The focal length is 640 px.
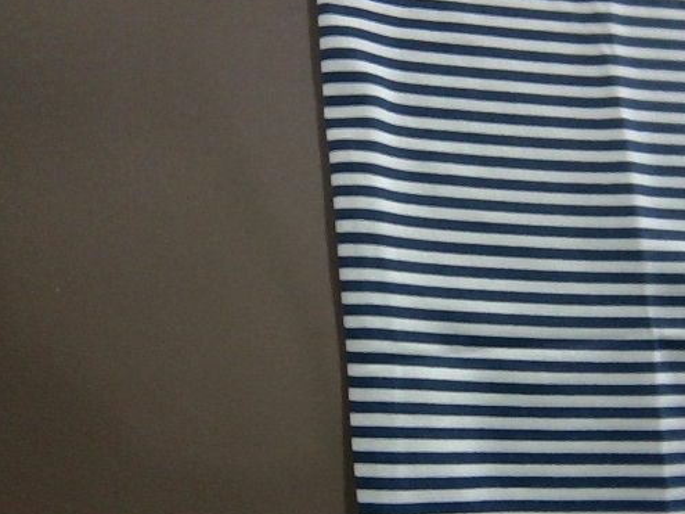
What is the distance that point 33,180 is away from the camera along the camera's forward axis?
17.0 centimetres

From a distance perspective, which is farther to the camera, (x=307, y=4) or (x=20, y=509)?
(x=307, y=4)

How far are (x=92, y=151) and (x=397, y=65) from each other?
0.284ft

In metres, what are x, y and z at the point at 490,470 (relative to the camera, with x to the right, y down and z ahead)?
(0.040, 0.057, 0.171)

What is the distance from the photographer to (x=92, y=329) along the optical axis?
166mm

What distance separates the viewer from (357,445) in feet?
0.552

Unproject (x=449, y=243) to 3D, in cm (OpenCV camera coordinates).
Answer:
(3.0, -0.4, 17.8)

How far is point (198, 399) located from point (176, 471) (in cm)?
1.9

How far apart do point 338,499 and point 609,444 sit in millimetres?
76

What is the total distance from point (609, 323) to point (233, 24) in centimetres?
13.4

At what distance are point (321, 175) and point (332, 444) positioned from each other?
2.85 inches

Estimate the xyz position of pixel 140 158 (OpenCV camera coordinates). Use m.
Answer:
(-0.054, -0.026, 0.173)

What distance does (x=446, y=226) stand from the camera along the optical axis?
179mm

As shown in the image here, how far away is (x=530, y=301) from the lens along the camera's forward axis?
0.584 ft

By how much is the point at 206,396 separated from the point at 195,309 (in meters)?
0.023

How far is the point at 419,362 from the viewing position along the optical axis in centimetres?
17.3

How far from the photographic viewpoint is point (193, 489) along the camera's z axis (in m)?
0.163

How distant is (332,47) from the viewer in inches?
7.16

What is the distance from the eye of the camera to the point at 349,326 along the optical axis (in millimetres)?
172
